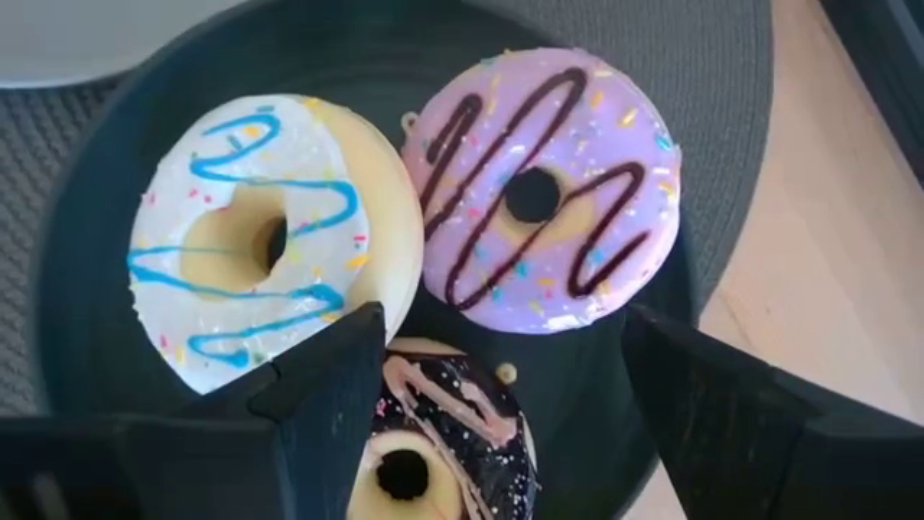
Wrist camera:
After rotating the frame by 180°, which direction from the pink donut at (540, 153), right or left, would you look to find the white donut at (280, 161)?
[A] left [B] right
B
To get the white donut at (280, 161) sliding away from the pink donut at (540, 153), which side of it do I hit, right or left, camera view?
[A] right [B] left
A
